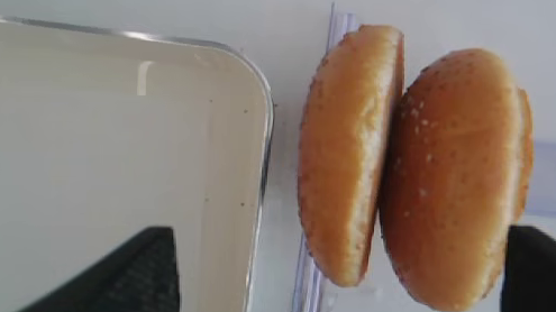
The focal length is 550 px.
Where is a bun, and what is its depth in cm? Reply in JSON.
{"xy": [356, 88], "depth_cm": 15.9}
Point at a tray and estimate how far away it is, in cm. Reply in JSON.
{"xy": [115, 134], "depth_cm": 25.3}
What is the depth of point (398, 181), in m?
0.183
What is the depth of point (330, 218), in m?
0.163
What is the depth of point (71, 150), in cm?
25.3
